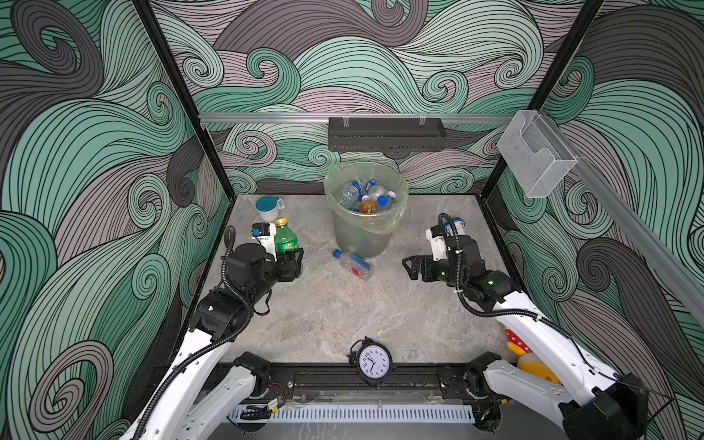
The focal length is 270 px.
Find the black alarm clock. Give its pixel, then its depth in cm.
(374, 362), 76.3 cm
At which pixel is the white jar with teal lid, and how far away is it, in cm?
(268, 207), 109.5 cm
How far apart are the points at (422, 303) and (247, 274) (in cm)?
63.4
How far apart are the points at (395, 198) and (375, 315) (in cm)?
40.2
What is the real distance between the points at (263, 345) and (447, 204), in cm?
92.7
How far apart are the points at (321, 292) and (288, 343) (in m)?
0.189
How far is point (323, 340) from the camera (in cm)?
83.6
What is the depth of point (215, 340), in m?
0.438
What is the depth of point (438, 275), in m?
0.673
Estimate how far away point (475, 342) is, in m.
0.824
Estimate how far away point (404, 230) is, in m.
1.112
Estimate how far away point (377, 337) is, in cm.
83.5
